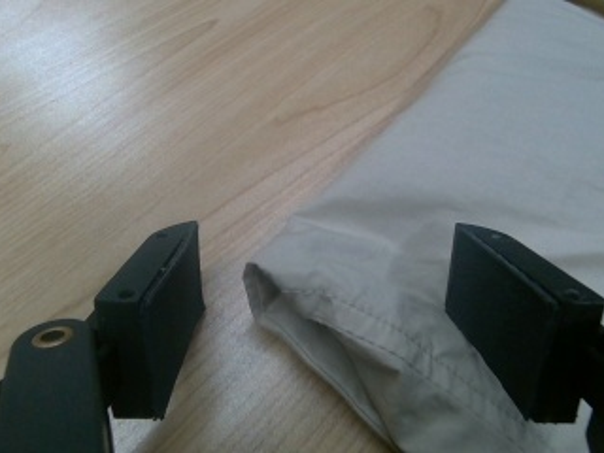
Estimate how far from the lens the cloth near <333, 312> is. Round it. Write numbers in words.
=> Eight centimetres.
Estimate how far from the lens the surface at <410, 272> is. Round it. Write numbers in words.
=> Nine centimetres.
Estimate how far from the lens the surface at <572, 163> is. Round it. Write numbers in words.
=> Thirteen centimetres.
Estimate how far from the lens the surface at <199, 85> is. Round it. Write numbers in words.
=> Fourteen centimetres.
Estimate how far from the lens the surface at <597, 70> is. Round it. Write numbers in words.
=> Fifteen centimetres.
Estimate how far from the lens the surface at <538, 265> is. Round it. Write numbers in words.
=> Seven centimetres.
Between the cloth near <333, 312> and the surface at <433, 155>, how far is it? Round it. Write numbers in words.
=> Seven centimetres.
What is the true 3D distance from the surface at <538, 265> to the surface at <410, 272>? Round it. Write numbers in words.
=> Three centimetres.
